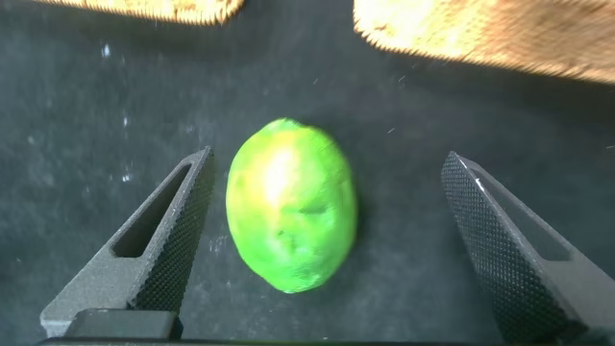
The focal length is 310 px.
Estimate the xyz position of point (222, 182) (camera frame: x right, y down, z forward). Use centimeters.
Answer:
(-5.2, 0.4, 19.8)

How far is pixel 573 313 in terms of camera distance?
2.59 inches

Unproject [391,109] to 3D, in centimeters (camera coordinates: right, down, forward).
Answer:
(5.2, -4.1, 18.9)

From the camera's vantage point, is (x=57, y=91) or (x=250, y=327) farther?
(x=57, y=91)

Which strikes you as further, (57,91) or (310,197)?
(57,91)

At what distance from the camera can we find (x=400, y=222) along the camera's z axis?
7.22 inches

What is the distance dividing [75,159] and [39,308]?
4.00 inches

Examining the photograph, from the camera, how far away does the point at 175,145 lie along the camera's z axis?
203 millimetres

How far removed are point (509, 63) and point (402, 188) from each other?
9.5 centimetres

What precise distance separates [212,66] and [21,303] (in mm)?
204

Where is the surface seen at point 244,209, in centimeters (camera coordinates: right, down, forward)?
(-2.7, 1.5, 13.9)

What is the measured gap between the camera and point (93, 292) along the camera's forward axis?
0.070 metres

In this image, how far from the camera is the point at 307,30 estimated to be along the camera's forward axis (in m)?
0.199

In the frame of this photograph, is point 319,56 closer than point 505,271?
No

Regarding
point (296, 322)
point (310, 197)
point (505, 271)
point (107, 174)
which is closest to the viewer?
point (505, 271)

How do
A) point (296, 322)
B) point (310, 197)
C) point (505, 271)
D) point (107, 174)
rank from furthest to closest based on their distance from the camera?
point (107, 174)
point (296, 322)
point (310, 197)
point (505, 271)

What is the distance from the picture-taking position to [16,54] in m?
0.222

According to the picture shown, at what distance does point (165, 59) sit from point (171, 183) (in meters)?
0.141

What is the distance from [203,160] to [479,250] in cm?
10.1

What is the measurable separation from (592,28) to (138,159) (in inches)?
9.97

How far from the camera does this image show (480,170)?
0.364ft

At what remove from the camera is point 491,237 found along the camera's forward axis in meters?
0.094

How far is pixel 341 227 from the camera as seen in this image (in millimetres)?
141
